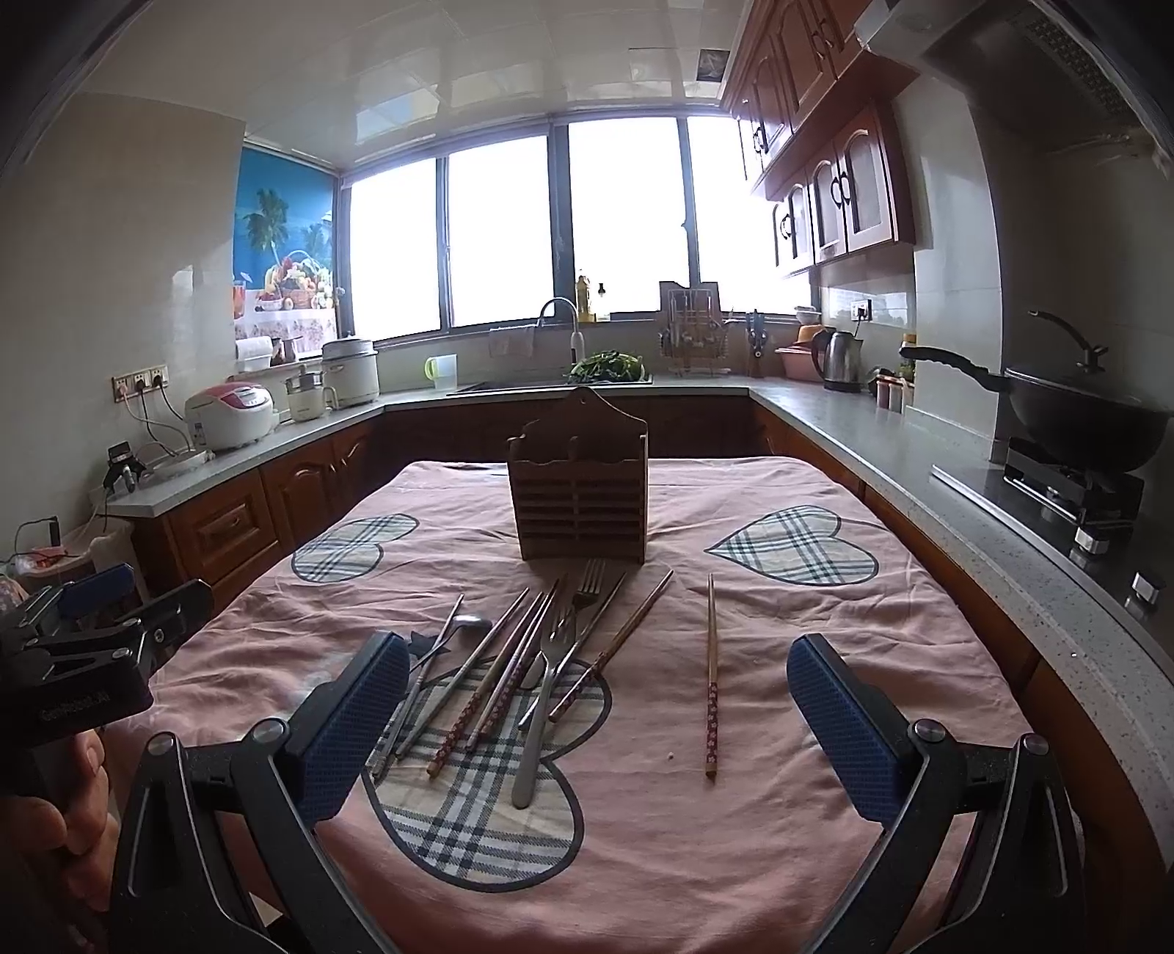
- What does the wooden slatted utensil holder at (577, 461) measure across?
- approx. 14.6cm
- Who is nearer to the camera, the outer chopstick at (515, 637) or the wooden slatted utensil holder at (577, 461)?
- the outer chopstick
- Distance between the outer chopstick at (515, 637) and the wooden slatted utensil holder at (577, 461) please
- approx. 18.8cm
